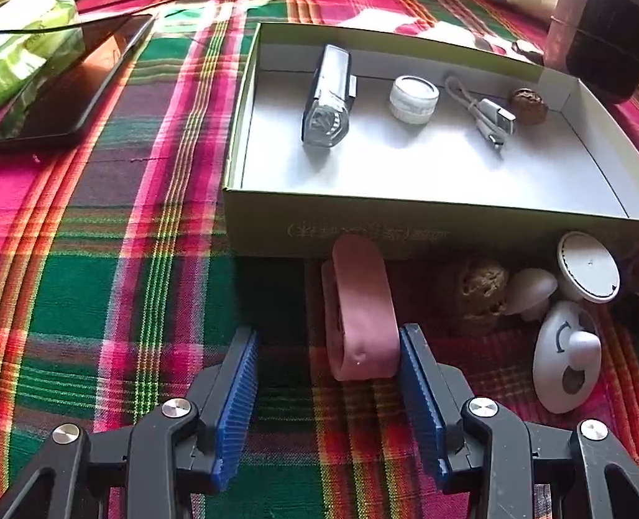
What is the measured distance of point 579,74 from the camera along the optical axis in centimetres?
26.9

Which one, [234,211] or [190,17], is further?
[190,17]

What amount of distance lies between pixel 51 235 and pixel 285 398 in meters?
0.125

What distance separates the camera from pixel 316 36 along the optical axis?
203 mm

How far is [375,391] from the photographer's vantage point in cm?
12.4

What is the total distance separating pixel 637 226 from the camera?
0.137 m

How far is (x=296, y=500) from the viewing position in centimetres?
10.2

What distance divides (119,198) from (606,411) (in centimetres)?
23.8

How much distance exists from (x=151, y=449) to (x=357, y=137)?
171 millimetres

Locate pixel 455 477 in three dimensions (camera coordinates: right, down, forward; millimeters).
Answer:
(27, 45, 65)

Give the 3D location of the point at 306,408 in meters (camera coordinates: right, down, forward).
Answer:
(-0.005, 0.049, 0.119)

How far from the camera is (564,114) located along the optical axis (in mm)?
243

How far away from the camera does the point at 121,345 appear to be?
0.400 feet

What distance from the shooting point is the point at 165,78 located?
0.694 ft

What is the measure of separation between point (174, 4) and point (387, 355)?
1.194 feet

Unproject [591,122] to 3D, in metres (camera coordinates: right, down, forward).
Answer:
(0.199, -0.097, 0.215)

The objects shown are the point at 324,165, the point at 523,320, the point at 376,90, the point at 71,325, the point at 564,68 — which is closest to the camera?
the point at 71,325

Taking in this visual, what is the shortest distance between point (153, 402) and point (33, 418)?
50 millimetres

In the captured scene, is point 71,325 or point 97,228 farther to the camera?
point 97,228

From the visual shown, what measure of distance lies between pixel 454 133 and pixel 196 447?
204mm

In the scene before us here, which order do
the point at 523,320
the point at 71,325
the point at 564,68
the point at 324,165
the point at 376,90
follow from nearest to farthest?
the point at 71,325
the point at 523,320
the point at 324,165
the point at 376,90
the point at 564,68

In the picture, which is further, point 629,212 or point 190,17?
point 190,17

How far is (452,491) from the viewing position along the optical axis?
0.066 m
